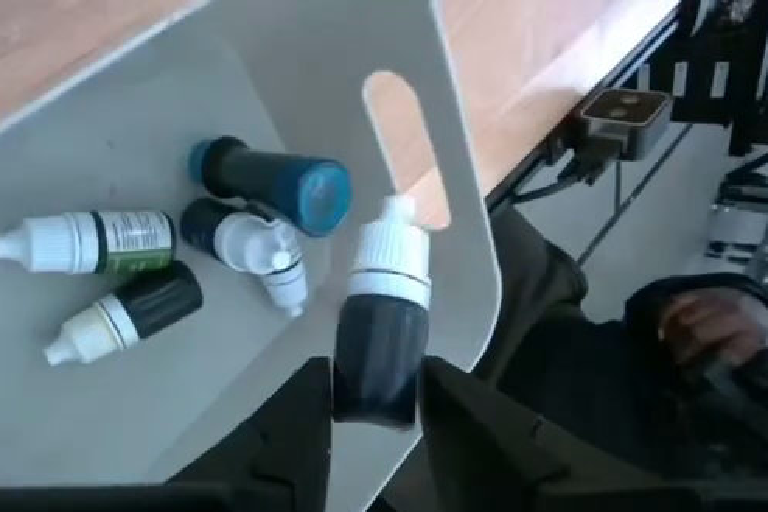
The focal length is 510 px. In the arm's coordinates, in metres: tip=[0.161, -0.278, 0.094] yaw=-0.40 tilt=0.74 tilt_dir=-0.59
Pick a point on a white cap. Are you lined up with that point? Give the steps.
White cap: at (390, 254)
Where the gripper would land if lowered vertically: (372, 373)
Offset right in the picture ≈ 0.008 m
Offset up in the picture ≈ 0.025 m
Picture right, in the arm's axes = (cos(yaw), sin(yaw)) = (cos(-0.40), sin(-0.40)) = (0.921, -0.389)
Picture up, in the arm's axes = (-sin(yaw), cos(yaw)) = (0.389, 0.921)
Move = offset right · picture right + offset up · picture up = 0.008 · (0.921, -0.389) + 0.025 · (0.389, 0.921) = (0.017, 0.020) m
New position = tip + move = (0.161, -0.278) + (0.017, 0.020) = (0.178, -0.258) m
Length of the move = √(0.017² + 0.020²) = 0.026 m
Lined up (within 0.02 m)? 0.026 ≥ 0.02, so no
